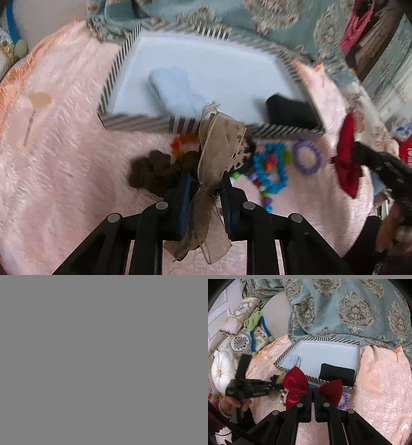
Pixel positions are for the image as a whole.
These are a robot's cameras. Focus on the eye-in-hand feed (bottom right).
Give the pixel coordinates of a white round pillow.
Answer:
[222,370]

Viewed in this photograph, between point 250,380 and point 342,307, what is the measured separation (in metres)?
0.522

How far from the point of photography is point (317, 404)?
3.27 inches

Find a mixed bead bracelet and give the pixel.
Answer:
(282, 398)

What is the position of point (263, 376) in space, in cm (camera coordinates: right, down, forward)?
(-23.2, 3.3, 33.2)

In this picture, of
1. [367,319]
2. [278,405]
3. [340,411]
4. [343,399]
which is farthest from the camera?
[367,319]

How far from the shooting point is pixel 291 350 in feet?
1.328

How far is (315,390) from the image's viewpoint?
0.364 ft

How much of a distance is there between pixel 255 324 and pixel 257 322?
0.114ft

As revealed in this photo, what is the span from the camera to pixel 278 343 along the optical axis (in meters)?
0.562

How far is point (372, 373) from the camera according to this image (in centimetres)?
20.2

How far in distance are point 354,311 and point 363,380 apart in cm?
34.9

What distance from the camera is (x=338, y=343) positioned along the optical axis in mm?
339

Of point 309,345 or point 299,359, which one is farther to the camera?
point 309,345

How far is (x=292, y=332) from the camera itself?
1.641 ft

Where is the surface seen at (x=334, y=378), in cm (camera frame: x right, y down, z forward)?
(6.7, 2.4, 21.0)

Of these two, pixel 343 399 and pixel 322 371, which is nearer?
pixel 343 399

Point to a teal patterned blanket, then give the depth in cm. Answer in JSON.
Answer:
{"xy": [348, 311], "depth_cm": 29.4}

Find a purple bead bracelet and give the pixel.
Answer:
(346, 400)

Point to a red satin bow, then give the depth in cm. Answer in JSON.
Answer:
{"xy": [295, 379], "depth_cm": 13.9}

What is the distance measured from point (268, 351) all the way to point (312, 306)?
1.477 feet

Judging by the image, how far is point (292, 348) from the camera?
407mm
